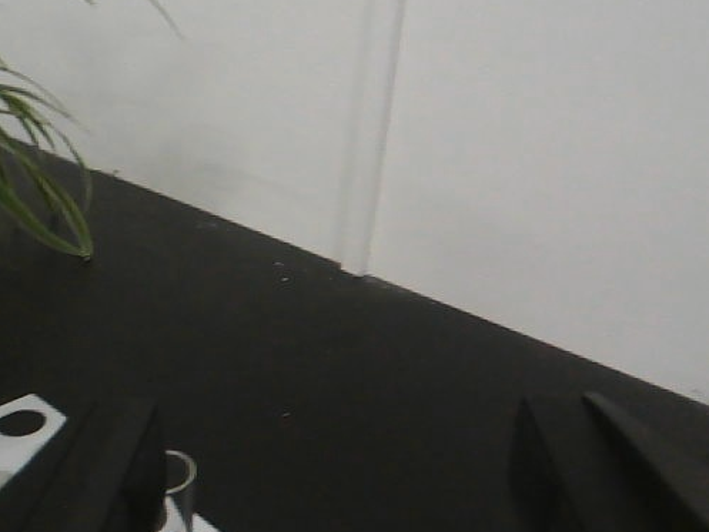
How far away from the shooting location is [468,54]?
66.3 cm

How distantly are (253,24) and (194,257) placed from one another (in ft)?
0.87

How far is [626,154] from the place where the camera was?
2.012 ft

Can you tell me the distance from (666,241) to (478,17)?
0.26 meters

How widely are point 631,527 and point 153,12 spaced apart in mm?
888

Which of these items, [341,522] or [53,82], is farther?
[53,82]

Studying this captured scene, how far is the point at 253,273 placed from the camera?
754 millimetres

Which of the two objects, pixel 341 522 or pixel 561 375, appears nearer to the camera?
pixel 341 522

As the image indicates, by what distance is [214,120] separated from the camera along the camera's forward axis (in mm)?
856

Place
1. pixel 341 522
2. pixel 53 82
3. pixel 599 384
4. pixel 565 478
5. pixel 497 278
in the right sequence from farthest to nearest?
pixel 53 82 → pixel 497 278 → pixel 599 384 → pixel 341 522 → pixel 565 478

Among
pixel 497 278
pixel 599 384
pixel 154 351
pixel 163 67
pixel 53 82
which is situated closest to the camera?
pixel 154 351

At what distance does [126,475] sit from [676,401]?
632 millimetres

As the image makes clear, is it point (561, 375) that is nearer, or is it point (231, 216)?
point (561, 375)

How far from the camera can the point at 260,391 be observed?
21.93 inches

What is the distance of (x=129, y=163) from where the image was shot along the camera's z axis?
3.157ft

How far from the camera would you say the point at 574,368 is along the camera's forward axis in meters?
0.66

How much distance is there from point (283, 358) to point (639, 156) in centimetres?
34.8

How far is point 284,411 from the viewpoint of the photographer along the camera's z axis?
0.54 metres

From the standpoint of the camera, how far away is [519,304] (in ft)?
2.32

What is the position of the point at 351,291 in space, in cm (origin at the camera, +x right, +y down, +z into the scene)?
(-0.3, 2.7, 74.7)

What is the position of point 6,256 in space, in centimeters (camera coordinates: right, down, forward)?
(-35.1, -1.0, 71.1)

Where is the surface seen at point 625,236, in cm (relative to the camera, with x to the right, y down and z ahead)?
(23.9, -2.7, 63.3)

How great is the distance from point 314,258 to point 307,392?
27.0cm
